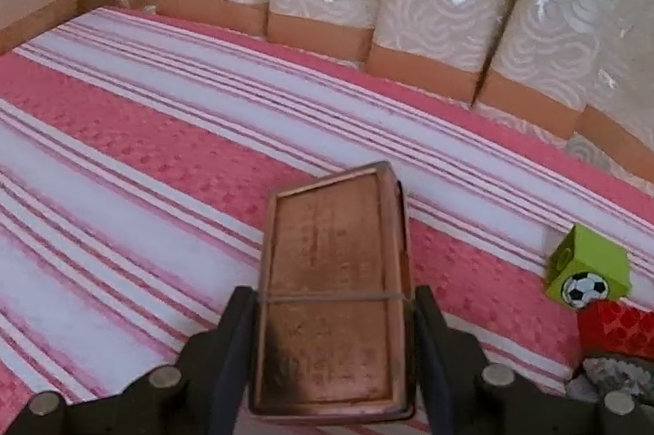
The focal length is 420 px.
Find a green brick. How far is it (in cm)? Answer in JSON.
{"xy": [584, 253], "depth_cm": 18.3}
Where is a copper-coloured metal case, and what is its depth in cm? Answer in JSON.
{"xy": [334, 321], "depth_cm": 10.3}
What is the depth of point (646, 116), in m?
0.286
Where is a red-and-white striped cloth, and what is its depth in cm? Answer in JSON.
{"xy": [63, 216], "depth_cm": 17.3}
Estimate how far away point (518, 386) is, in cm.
7.0
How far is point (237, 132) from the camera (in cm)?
24.9
